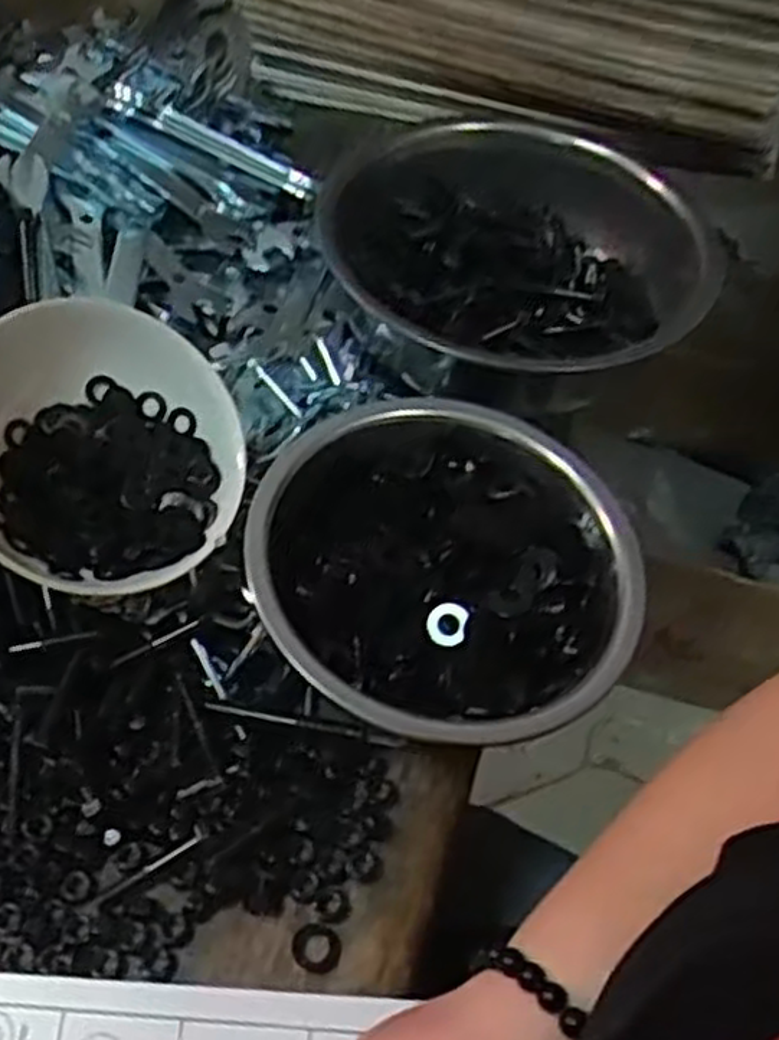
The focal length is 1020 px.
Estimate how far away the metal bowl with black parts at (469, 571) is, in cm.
46.6
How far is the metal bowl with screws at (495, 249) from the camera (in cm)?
59.0
